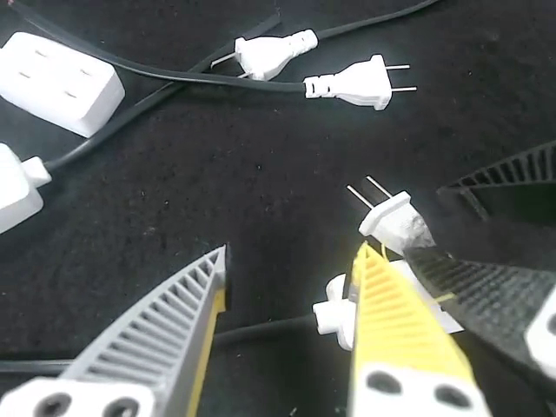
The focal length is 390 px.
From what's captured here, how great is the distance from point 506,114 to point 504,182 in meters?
0.10

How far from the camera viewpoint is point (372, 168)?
0.18 meters

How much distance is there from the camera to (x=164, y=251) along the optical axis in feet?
0.52

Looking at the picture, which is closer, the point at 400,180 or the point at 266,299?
the point at 266,299

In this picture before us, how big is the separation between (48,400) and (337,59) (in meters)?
0.18

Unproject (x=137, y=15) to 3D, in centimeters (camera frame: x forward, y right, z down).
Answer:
(19.8, -6.5, -9.4)

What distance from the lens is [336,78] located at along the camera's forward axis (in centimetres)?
18.1

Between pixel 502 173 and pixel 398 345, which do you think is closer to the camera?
pixel 398 345

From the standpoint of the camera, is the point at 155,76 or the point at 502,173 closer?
the point at 502,173

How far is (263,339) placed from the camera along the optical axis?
0.496ft

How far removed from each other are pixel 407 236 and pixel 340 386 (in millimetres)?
61

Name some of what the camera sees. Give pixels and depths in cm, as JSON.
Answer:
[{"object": "spare block", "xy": [13, 186], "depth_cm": 14.7}, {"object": "outlet block", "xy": [61, 78], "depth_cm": 16.1}]

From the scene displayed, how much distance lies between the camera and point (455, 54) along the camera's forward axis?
20.3 cm

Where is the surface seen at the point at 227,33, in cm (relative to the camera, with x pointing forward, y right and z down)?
(19.8, -2.1, -8.4)

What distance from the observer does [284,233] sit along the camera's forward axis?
0.543ft

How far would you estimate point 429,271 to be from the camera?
0.385ft

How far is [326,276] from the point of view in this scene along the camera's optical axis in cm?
16.1

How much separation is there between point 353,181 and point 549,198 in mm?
81
